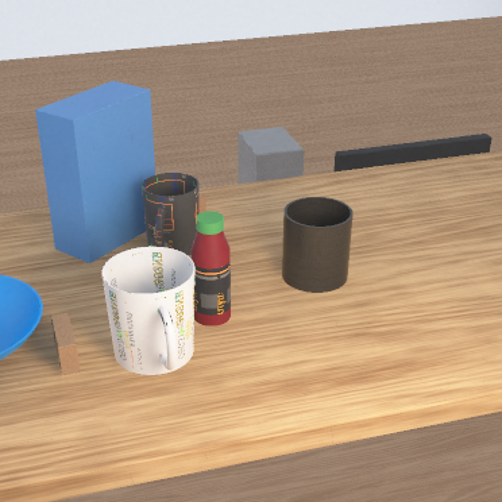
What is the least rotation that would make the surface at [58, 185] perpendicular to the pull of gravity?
90°
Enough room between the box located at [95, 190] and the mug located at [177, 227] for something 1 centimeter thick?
Yes
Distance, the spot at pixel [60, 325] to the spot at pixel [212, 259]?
18 centimeters
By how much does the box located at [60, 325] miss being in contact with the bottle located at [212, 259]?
14 centimeters
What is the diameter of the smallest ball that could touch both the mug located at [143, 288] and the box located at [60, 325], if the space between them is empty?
4 centimeters
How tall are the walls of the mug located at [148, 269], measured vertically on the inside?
10 centimeters
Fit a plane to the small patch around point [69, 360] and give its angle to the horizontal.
90°
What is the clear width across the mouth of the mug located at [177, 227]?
7 centimeters
